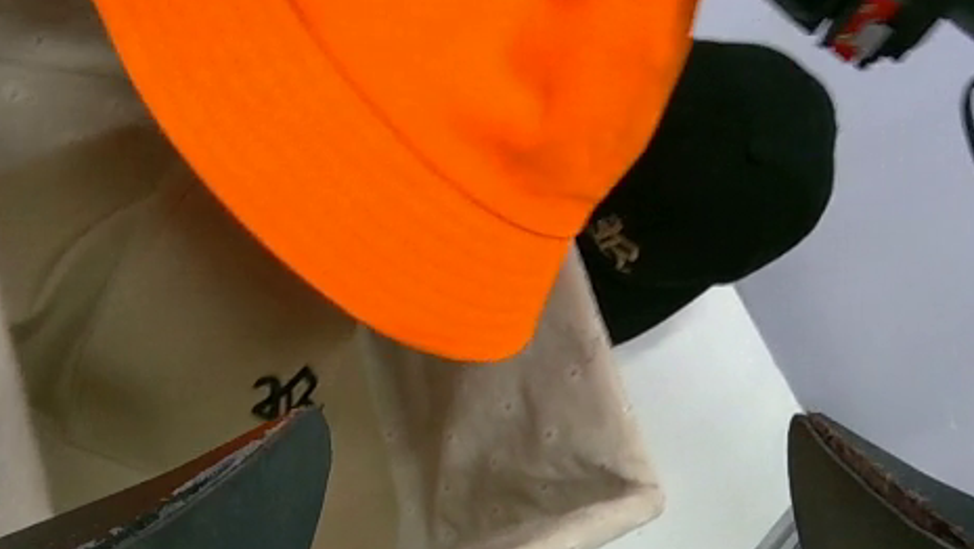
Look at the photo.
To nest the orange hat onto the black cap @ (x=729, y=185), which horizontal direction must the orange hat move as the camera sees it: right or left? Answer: right
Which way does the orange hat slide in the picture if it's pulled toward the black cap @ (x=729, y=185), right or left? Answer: right
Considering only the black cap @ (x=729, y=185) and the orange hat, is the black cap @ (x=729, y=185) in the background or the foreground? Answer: the background
